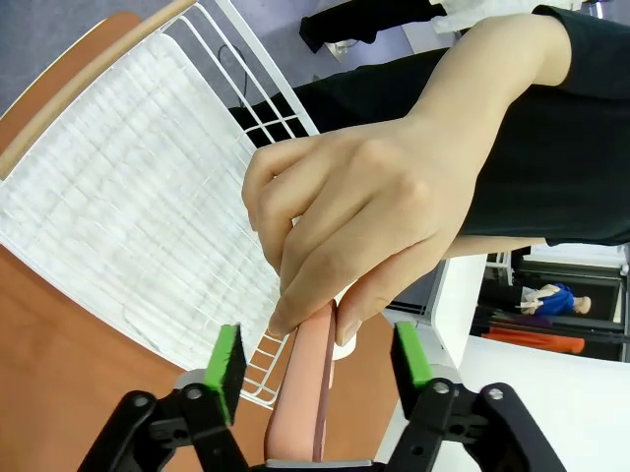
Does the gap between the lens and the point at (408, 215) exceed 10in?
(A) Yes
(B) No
(B)
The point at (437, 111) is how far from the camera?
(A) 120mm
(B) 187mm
(B)
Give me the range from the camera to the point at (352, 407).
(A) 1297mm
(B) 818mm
(B)
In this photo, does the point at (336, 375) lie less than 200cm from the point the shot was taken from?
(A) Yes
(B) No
(A)
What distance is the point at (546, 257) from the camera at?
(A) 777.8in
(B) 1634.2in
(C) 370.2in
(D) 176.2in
(D)
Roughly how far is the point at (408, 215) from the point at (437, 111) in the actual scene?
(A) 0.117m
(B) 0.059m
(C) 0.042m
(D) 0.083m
(D)
